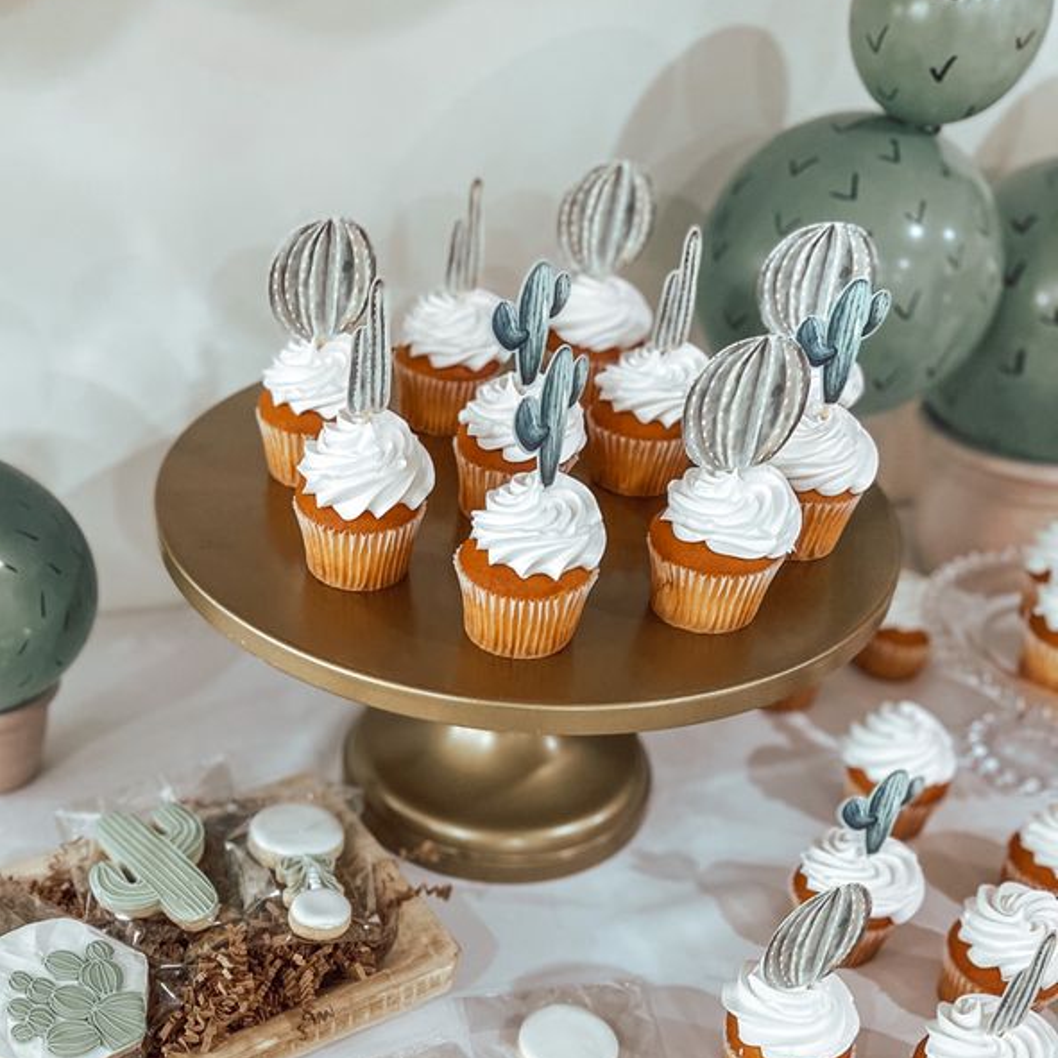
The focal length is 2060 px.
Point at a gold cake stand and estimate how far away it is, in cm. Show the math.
Location: (468, 704)
Opposite edges: (178, 586), (844, 661)
Apparent size = √((844 - 178)² + (661 - 586)²) = 670 px
Real size ≈ 27.5 cm
Distance = focal length · real size / apparent size = 2060 · 27.5 / 670 = 84.6 cm
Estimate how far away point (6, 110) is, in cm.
91.2
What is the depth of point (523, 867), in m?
0.924
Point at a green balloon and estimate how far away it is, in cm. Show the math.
Location: (899, 221)
Opposite edges: (727, 185), (996, 292)
Apparent size = √((996 - 727)² + (292 - 185)²) = 289 px
Real size ≈ 13.1 cm
Distance = focal length · real size / apparent size = 2060 · 13.1 / 289 = 93.4 cm
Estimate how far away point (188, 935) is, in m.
0.857
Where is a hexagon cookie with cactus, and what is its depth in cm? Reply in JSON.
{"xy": [51, 1003], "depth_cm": 80.7}
